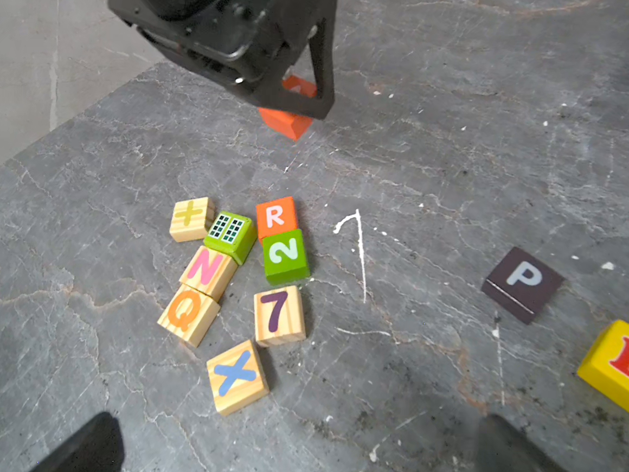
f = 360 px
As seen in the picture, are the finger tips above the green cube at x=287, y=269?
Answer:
No
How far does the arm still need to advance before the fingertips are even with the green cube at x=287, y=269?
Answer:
14.2 cm
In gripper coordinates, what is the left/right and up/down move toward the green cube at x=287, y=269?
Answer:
Left 1.2 cm, down 4.8 cm
